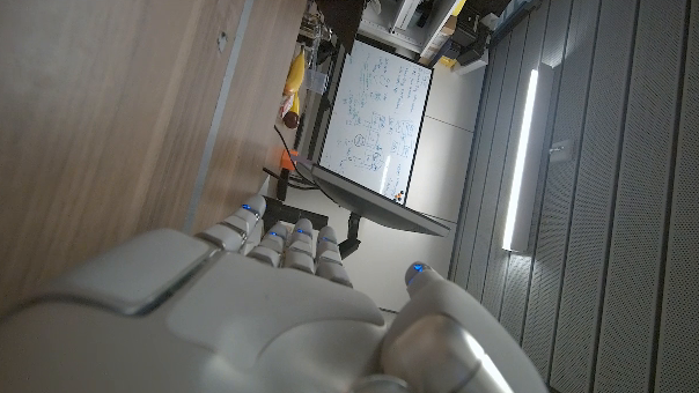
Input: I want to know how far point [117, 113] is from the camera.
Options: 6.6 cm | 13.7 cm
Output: 13.7 cm
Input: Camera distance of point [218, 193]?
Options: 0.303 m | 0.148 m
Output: 0.303 m
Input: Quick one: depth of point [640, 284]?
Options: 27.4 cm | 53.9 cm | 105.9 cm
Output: 105.9 cm
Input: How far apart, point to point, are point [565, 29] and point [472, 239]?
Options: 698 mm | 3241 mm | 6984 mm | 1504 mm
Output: 1504 mm
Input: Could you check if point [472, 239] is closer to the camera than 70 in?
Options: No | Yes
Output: No
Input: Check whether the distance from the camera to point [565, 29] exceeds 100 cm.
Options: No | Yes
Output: Yes
